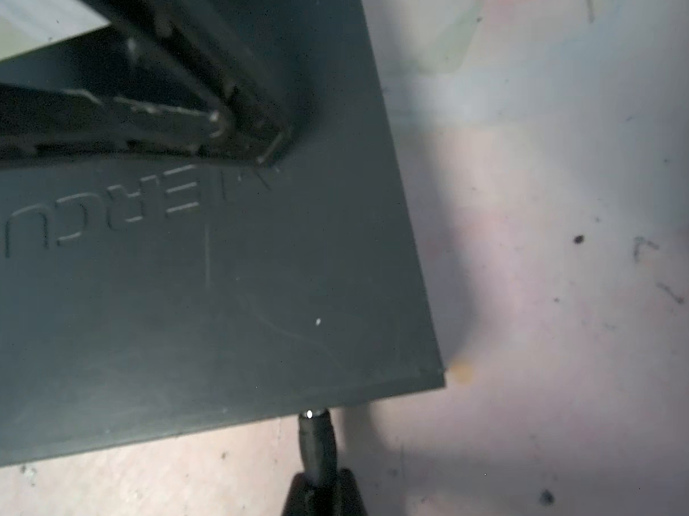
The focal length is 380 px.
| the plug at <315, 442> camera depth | 89 millimetres |
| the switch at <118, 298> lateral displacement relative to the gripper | left: 48 millimetres |
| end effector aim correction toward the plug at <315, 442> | right: 0 millimetres; up: 14 millimetres |
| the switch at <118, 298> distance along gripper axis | 20 millimetres |
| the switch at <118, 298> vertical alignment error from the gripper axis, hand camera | up: 40 millimetres |
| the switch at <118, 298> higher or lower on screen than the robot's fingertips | higher |
